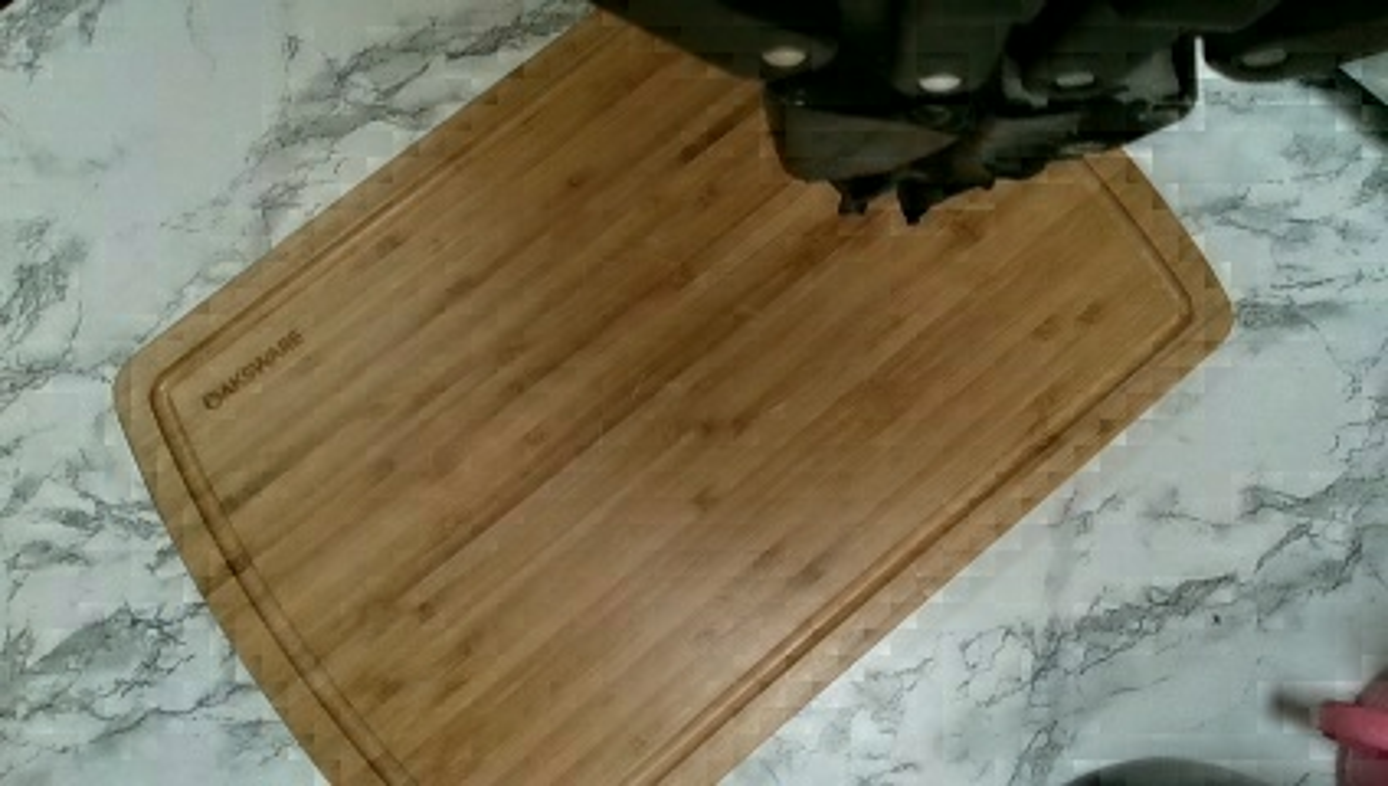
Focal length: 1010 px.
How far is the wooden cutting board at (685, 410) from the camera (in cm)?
44.6
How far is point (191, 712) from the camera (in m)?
0.416
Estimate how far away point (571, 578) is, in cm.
41.6
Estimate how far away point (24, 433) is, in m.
0.446
